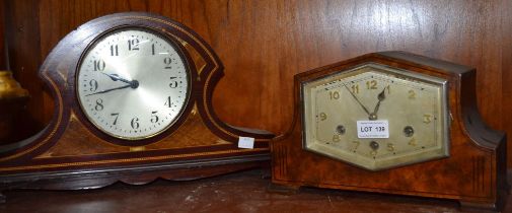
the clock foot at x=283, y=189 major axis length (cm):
5.3
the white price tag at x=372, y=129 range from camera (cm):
131.5
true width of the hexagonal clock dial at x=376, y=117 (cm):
22.8
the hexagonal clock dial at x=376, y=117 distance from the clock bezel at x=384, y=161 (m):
0.072
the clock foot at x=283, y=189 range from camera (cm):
139.9
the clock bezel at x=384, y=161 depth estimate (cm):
131.2
